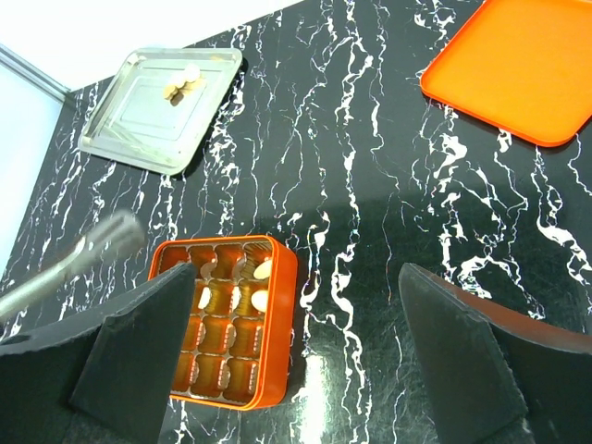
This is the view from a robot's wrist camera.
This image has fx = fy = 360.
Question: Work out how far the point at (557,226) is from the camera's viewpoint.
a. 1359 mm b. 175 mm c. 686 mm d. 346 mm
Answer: d

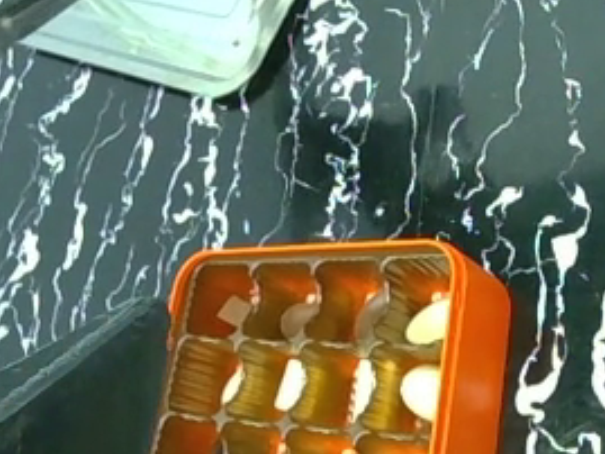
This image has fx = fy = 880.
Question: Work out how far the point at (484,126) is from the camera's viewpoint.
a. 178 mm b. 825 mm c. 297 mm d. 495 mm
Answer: d

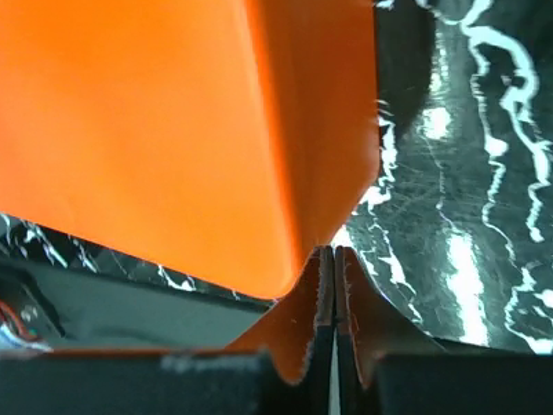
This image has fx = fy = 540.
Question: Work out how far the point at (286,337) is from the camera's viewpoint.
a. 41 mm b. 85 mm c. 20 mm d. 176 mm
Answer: b

